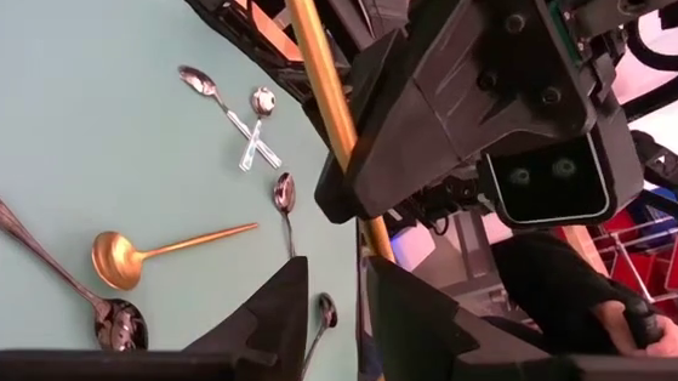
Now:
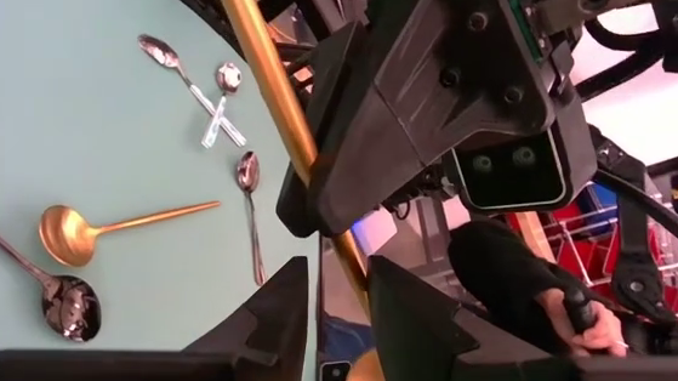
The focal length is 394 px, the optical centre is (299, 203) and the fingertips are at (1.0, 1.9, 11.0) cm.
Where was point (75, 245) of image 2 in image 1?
[124, 269]
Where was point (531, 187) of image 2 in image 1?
[573, 200]
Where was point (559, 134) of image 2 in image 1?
[601, 143]
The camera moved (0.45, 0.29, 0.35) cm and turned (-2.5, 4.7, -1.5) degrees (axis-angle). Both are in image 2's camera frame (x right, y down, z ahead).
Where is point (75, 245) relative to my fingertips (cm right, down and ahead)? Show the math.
In image 1: (124, 269)
Lens distortion: small
Without the rotation = (124, 269) rotated by (2.5, -4.7, 1.5) degrees = (83, 249)
Parallax in x = 83 - 75 = 8 px, too small to triangulate
Estimated depth ≈ 29.5 cm
Right of the camera = (x - centre x) * depth / focal length = (75 - 299) * 29.5 / 394 = -16.8 cm
Down from the camera = (y - centre y) * depth / focal length = (245 - 203) * 29.5 / 394 = 3.1 cm
Offset = (right, down, depth) - fingertips = (-16.8, 3.1, 29.5) - (1.0, 1.9, 11.0) = (-17.8, 1.2, 18.5) cm
Between the fingers? no
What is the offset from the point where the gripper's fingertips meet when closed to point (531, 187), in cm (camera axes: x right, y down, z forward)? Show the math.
In image 1: (573, 200)
Lens distortion: small
Without the rotation = (573, 200) rotated by (2.5, -4.7, 1.5) degrees = (528, 190)
Parallax in x = 528 - 531 = -3 px, too small to triangulate
Estimated depth ≈ 16.3 cm
Right of the camera = (x - centre x) * depth / focal length = (531 - 299) * 16.3 / 394 = 9.6 cm
Down from the camera = (y - centre y) * depth / focal length = (187 - 203) * 16.3 / 394 = -0.7 cm
Offset = (right, down, depth) - fingertips = (9.6, -0.7, 16.3) - (1.0, 1.9, 11.0) = (8.6, -2.6, 5.3) cm
Between the fingers? no
